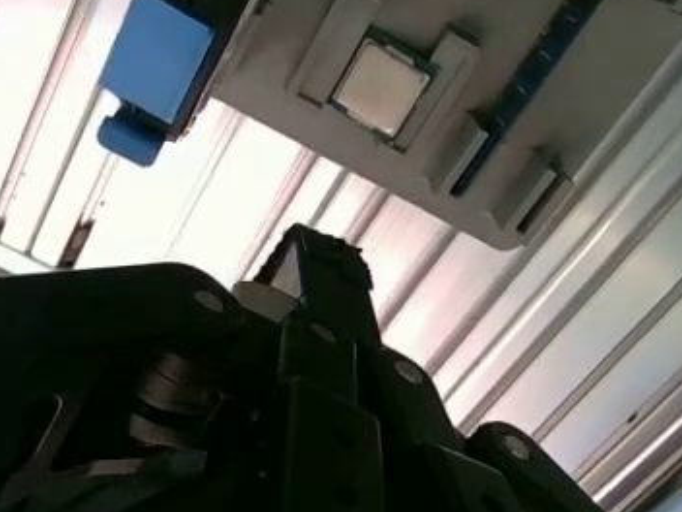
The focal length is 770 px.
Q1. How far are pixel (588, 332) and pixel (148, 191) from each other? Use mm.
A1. 242 millimeters.

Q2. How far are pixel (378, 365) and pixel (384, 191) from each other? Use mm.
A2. 260 millimeters.

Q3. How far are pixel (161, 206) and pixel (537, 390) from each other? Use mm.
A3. 230 millimeters.

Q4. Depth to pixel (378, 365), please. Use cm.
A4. 12.8 centimeters.

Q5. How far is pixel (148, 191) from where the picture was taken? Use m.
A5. 0.377 meters.

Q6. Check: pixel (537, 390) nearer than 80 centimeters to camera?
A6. Yes.

